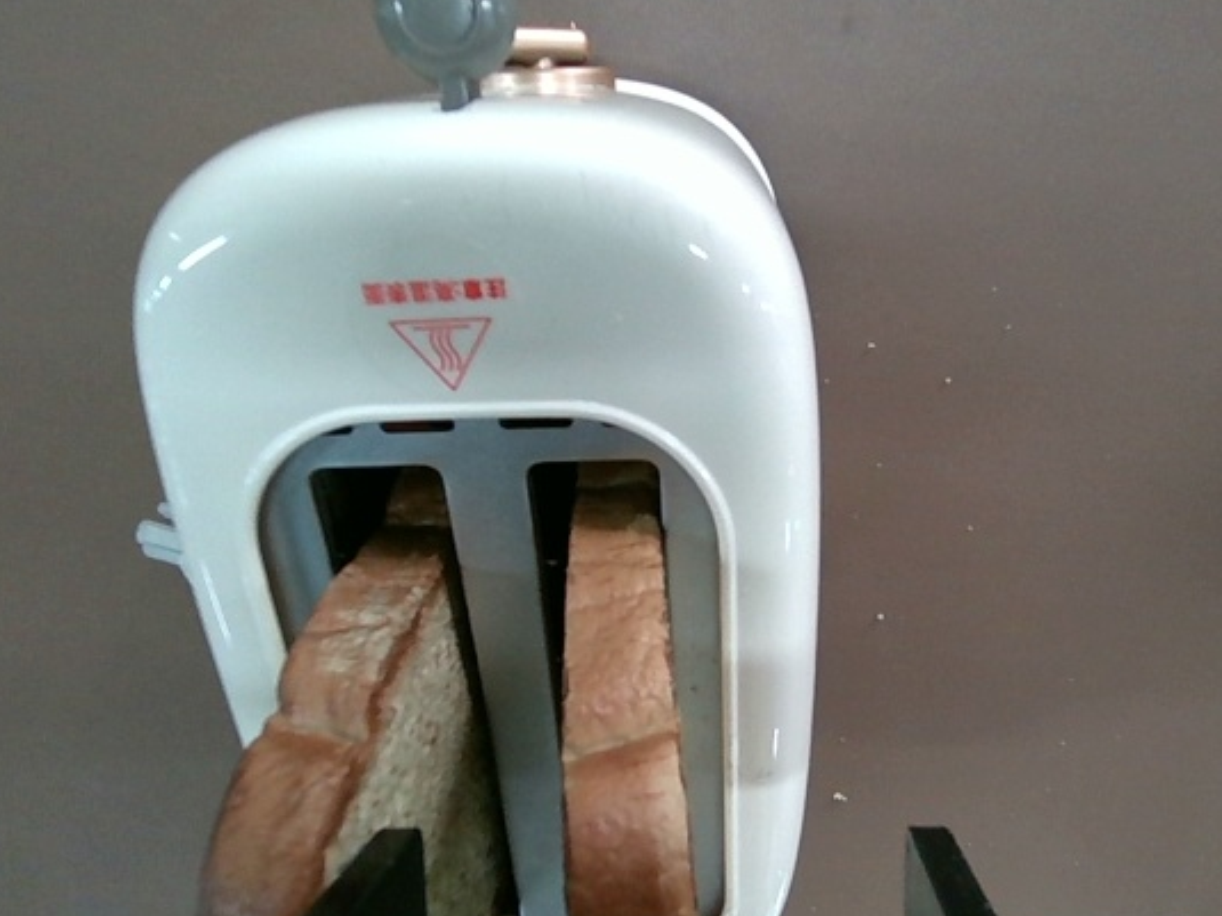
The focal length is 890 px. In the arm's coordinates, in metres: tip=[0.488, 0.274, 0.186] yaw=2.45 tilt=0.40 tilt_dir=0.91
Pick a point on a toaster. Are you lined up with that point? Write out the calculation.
Toaster: at (476, 254)
Going straight down, the gripper lands at: (673, 727)
Error right in the picture ≈ -0.028 m
Error up in the picture ≈ 0.101 m
Picture right, in the arm's axes = (cos(yaw), sin(yaw)) = (cos(2.45), sin(2.45)) = (-0.770, 0.638)
Picture up, in the arm's axes = (-sin(yaw), cos(yaw)) = (-0.638, -0.770)
Move = error right · picture right + error up · picture up = -0.028 · (-0.770, 0.638) + 0.101 · (-0.638, -0.770) = (-0.043, -0.096) m
Goal = tip + move = (0.488, 0.274) + (-0.043, -0.096) = (0.445, 0.178) m
Distance to move = √((-0.043)² + (-0.096)²) = 0.105 m
Lined up (within 0.02 m)? 0.105 ≥ 0.02, so no
